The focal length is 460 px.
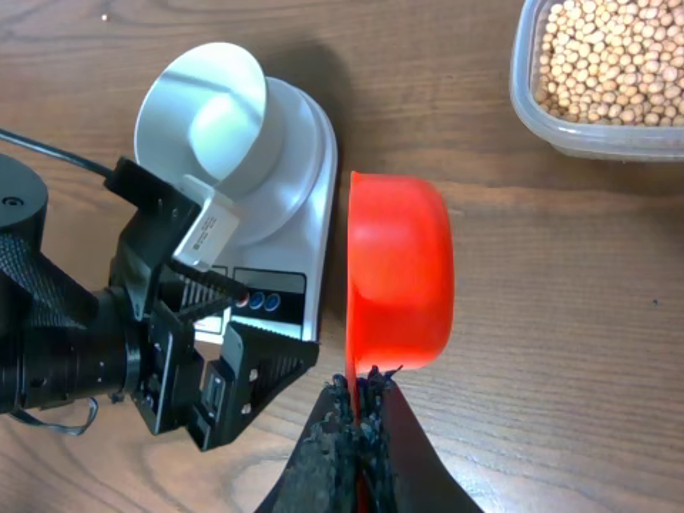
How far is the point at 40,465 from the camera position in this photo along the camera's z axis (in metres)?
0.448

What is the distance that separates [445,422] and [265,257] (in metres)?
0.178

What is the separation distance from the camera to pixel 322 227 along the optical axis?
35.1cm

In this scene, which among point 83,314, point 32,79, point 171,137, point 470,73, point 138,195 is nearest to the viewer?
point 83,314

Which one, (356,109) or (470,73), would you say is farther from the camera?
(356,109)

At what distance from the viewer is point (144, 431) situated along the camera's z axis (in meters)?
0.406

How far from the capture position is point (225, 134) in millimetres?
379

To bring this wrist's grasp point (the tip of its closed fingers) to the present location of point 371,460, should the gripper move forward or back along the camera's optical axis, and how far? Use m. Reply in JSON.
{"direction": "back", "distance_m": 0.027}

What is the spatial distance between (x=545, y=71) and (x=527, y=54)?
14 mm

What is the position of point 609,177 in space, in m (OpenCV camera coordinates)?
(0.175, -0.052, 0.298)

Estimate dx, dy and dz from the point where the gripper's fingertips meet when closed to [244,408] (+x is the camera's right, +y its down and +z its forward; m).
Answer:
(-0.054, 0.048, 0.156)

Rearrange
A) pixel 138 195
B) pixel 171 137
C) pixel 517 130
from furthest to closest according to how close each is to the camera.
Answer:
pixel 171 137 > pixel 517 130 > pixel 138 195

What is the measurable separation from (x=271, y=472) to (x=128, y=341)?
6.84 inches

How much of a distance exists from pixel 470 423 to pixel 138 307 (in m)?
0.217

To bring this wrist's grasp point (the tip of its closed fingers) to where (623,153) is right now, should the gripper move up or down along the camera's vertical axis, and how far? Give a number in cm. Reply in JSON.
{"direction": "up", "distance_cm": 8.8}

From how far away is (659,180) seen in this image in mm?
286

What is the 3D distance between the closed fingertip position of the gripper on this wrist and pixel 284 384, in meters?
0.193

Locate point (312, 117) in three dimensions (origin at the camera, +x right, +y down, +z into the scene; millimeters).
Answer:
(-22, -107, 354)

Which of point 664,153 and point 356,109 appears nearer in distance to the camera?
point 664,153

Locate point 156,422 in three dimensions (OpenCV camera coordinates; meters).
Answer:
(-0.097, 0.087, 0.242)

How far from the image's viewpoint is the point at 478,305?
12.41 inches

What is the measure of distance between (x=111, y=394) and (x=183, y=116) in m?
0.233

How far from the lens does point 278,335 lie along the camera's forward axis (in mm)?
265

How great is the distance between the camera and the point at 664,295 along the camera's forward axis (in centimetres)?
27.3

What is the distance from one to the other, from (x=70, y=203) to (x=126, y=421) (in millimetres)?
246

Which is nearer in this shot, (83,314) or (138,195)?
(83,314)

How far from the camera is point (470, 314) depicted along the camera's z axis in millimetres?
316
